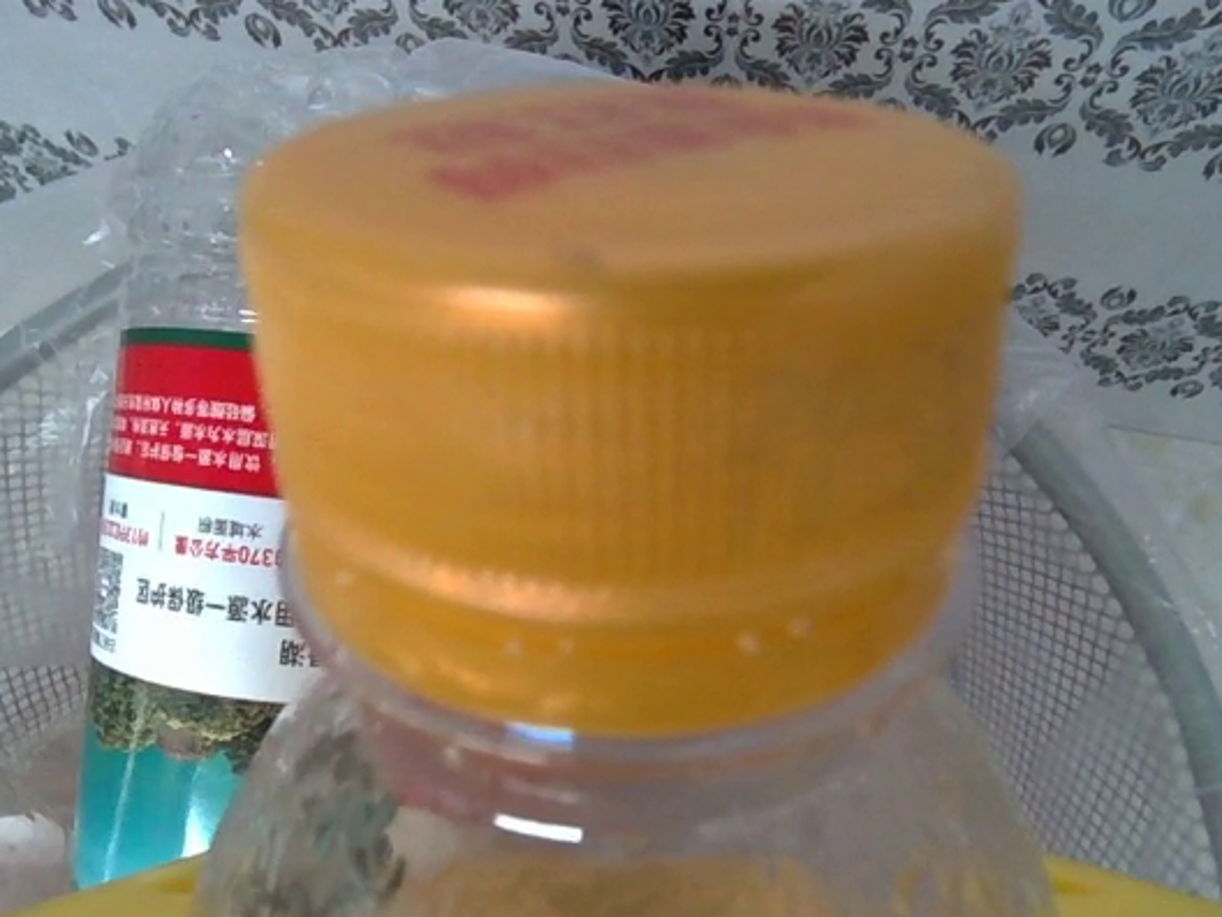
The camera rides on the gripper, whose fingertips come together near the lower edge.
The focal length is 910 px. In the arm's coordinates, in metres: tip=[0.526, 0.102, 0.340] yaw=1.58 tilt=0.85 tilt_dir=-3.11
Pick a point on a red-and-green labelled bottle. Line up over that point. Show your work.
Red-and-green labelled bottle: at (179, 598)
Spot straight below the gripper: (624, 881)
Gap right in the image ~ -0.056 m
Gap up in the image ~ 0.034 m
Image right, in the arm's axes = (cos(yaw), sin(yaw)) = (cos(1.58), sin(1.58)) = (-0.009, 1.000)
Image up, in the arm's axes = (-sin(yaw), cos(yaw)) = (-1.000, -0.009)
Move = gap right * image right + gap up * image up = -0.056 * (-0.009, 1.000) + 0.034 * (-1.000, -0.009) = (-0.033, -0.056) m
Goal = tip + move = (0.526, 0.102) + (-0.033, -0.056) = (0.493, 0.046) m
Length of the move = sqrt((-0.033)**2 + (-0.056)**2) = 0.065 m
Lined up already (within 0.02 m)? 0.065 >= 0.02, so no
